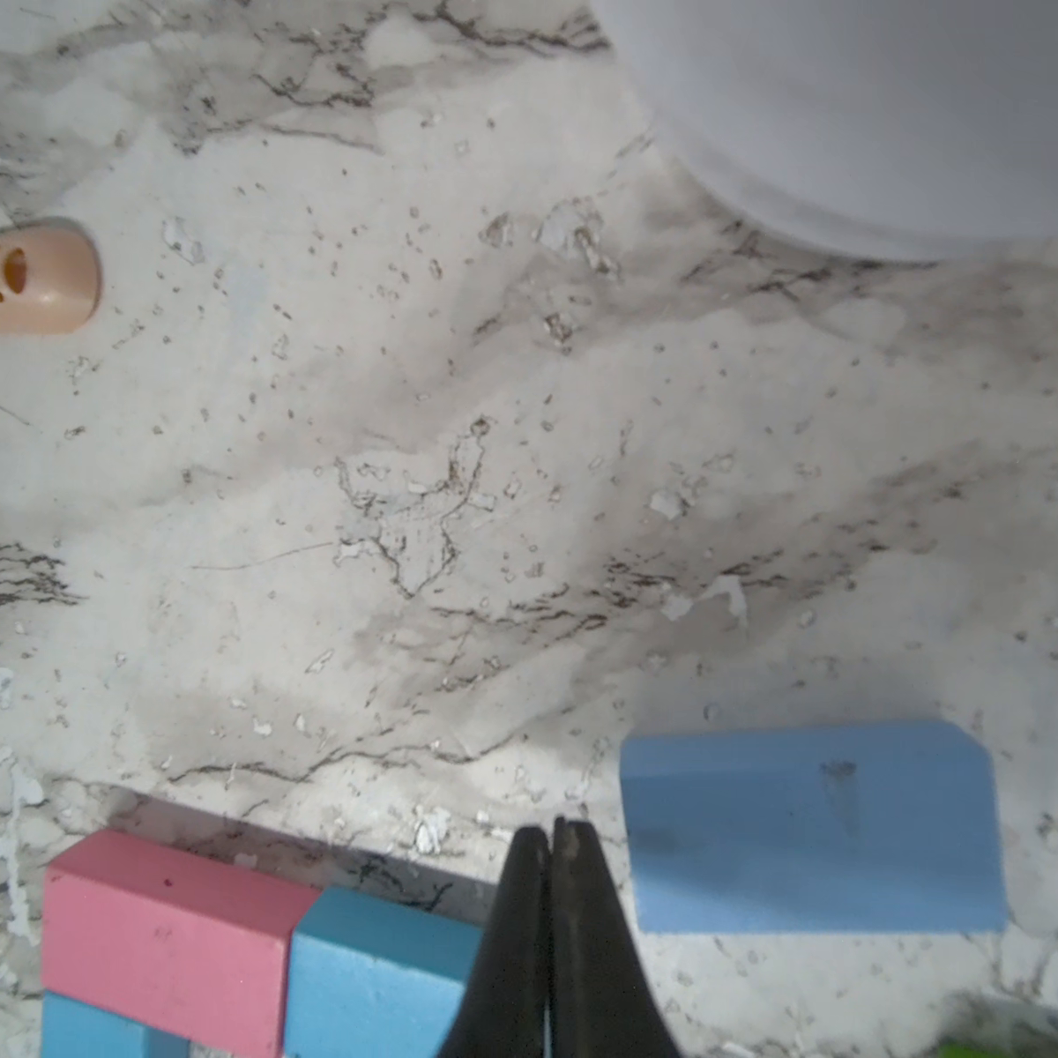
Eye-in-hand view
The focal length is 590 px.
> Which of the light blue block at (x=812, y=828) and the paler blue block at (x=71, y=1023) is the camera farther from?
The paler blue block.
> From the image, estimate how long the light blue block at (x=812, y=828) really is.
5.9 centimeters.
